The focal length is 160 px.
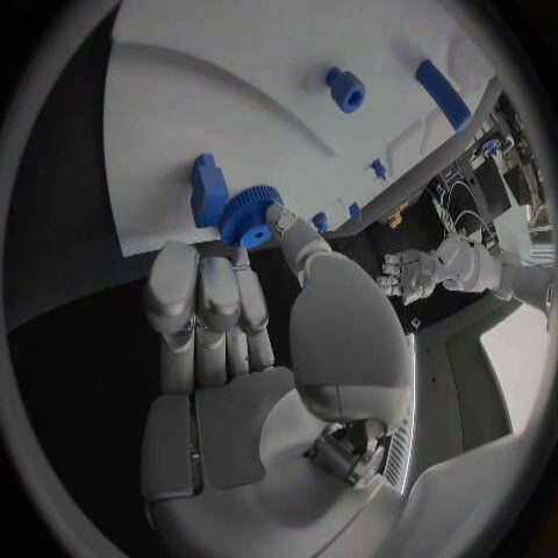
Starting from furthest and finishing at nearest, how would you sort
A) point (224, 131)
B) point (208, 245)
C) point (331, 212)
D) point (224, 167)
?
point (331, 212)
point (208, 245)
point (224, 167)
point (224, 131)

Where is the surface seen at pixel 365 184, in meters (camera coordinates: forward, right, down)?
(0.195, 0.137, -0.113)

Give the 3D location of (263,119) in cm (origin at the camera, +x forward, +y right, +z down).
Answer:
(6.6, -0.6, -6.7)

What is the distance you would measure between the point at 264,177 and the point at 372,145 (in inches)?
4.53

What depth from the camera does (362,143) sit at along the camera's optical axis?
0.356 feet

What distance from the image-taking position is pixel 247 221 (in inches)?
4.65

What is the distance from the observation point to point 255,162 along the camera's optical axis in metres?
0.090

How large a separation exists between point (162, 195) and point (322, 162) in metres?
0.123

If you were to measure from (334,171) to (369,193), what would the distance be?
0.513ft

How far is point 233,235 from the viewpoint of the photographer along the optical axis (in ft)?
0.419

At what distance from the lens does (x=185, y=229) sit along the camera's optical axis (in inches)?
4.34

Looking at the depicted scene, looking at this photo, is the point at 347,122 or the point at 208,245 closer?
the point at 347,122

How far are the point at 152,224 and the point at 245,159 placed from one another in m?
0.072

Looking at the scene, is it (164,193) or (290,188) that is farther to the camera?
(290,188)

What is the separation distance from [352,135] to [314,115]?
1.96 inches

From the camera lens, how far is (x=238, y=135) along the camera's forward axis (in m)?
0.069

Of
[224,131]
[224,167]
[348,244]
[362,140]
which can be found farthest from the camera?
[348,244]

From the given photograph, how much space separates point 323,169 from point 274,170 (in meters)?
0.053

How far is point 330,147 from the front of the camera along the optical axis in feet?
0.335

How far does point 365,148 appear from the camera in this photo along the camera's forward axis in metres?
0.117

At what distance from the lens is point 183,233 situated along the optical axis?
11.2cm

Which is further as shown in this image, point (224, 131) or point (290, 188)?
point (290, 188)

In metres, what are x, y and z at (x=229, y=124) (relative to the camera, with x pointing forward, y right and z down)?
(0.061, -0.022, -0.060)
